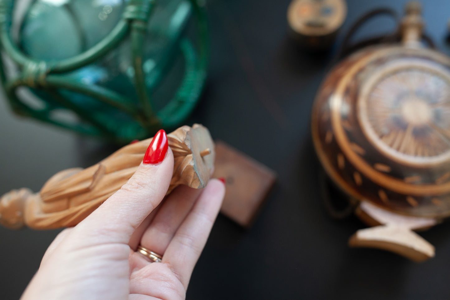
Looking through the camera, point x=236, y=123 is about 0.27 meters away.
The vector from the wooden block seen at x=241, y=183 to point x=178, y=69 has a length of 0.14 meters.
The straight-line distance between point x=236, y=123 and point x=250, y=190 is 0.07 meters.
